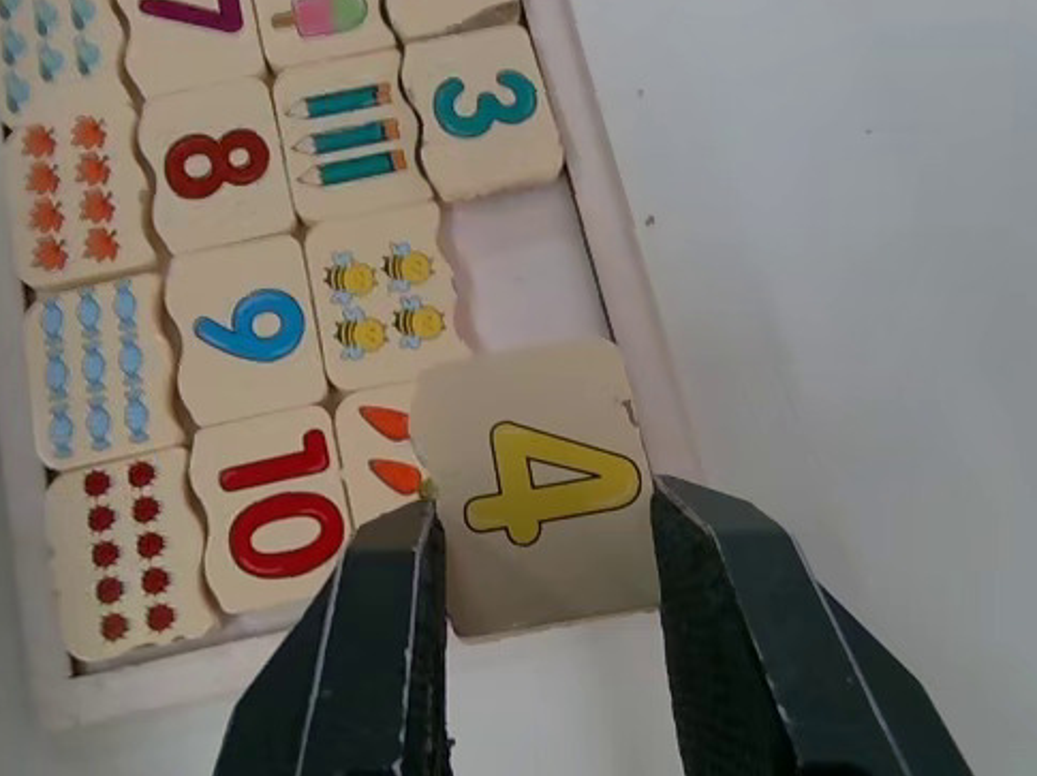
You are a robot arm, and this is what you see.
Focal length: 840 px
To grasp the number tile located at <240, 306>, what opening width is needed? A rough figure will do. 26 millimeters
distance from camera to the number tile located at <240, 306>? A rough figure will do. 163 millimeters
